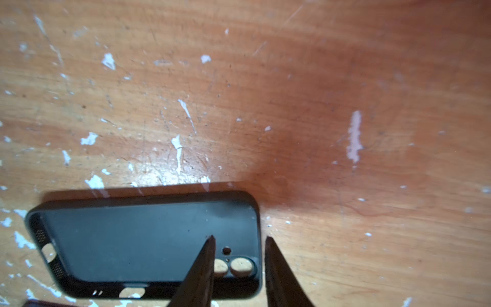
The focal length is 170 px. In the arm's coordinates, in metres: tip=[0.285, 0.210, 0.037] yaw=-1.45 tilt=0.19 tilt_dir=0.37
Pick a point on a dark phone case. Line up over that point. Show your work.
Dark phone case: at (125, 242)
Spot straight below the gripper: (239, 222)
Error right in the image ≈ -0.080 m
Error up in the image ≈ -0.018 m
Image right, in the arm's axes = (cos(yaw), sin(yaw)) = (cos(-1.45), sin(-1.45)) = (0.121, -0.993)
Image up, in the arm's axes = (-sin(yaw), cos(yaw)) = (0.993, 0.121)
Move = error right × image right + error up × image up = -0.080 × (0.121, -0.993) + (-0.018) × (0.993, 0.121) = (-0.028, 0.077) m
Goal = tip + move = (0.285, 0.210) + (-0.028, 0.077) = (0.257, 0.287) m
Length of the move = √((-0.028)² + 0.077²) = 0.082 m
Lined up before the move (within 0.02 m)? 0.082 ≥ 0.02, so no
